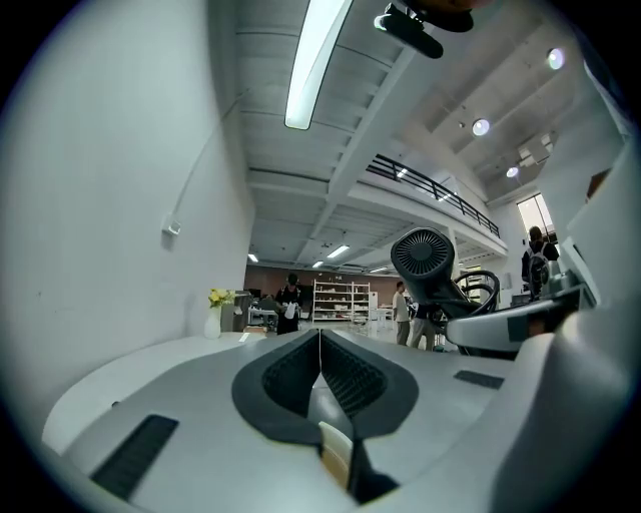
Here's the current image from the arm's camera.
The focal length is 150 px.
The point at 239,246: more than 400 cm from the lens or not?

No.

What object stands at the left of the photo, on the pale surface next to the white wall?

It is a white vase holding yellow flowers.

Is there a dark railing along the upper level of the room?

Yes, a dark railing runs along the upper level.

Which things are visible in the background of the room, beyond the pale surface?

The background contains several people, a white shelving unit, and ceiling lights.

What is the distance between the camera and the point at 238,147? Reply in plain English.

Maybe 123 cm.

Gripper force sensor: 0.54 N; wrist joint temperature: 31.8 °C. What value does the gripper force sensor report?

The gripper force sensor reports 0.54 N.

camera-to-point at 333,215 minus camera-to-point at 431,264? Reply in plain English.

Close to 280 cm.

